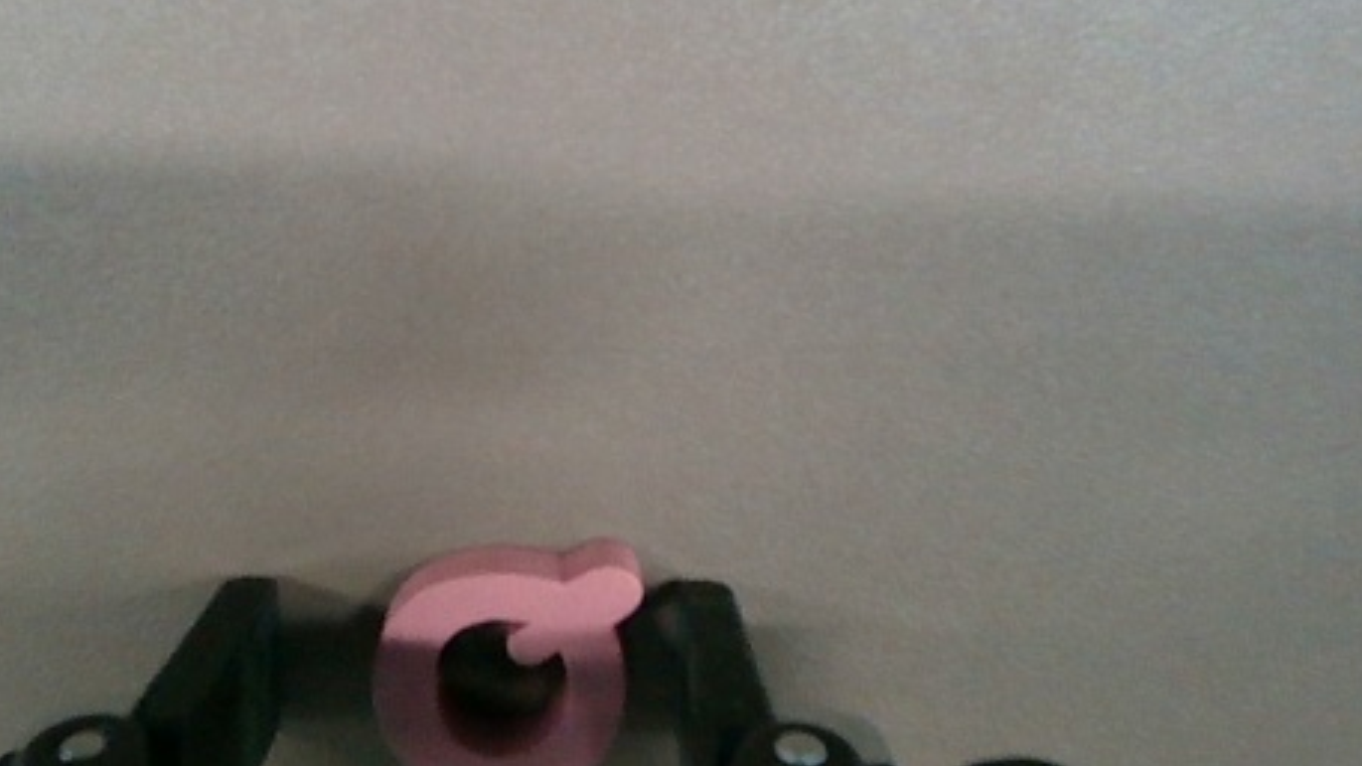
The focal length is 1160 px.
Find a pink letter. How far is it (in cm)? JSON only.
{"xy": [561, 603], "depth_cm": 14.2}
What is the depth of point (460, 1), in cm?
14.0
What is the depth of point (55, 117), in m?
0.14
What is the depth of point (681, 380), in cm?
14.7
